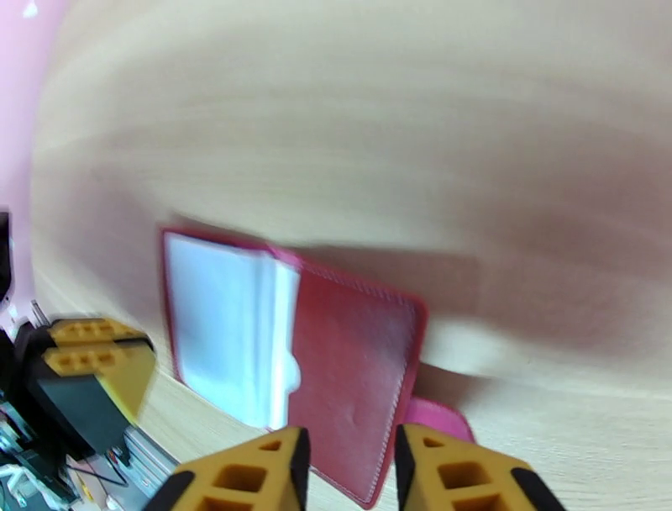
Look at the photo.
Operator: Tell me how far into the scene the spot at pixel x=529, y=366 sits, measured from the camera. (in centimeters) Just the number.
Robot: 11.7
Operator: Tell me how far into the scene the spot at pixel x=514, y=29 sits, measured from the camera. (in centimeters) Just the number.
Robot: 9.5
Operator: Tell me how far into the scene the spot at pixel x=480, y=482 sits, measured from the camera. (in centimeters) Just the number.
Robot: 6.5
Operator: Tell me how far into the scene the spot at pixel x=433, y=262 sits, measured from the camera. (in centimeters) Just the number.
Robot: 12.7
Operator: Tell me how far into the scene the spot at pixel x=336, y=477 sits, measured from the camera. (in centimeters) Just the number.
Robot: 14.0
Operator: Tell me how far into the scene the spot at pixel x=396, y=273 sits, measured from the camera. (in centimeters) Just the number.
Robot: 13.4
